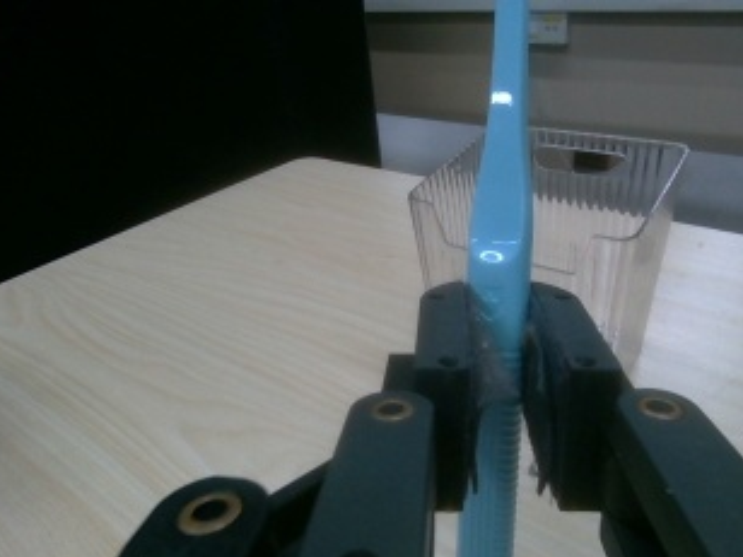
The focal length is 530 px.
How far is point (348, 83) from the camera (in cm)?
133.6
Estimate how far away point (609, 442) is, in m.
0.07
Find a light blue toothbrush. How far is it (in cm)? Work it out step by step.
Location: (500, 215)
Opposite edges: (471, 288), (529, 291)
Size in pixels = √((529 − 471)² + (291 − 288)²) = 58 px
Actual size ≈ 1.0 cm
Distance from the camera = focal length × actual size ÷ size in pixels = 530 × 1.0 ÷ 58 = 9.1 cm
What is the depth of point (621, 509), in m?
0.07
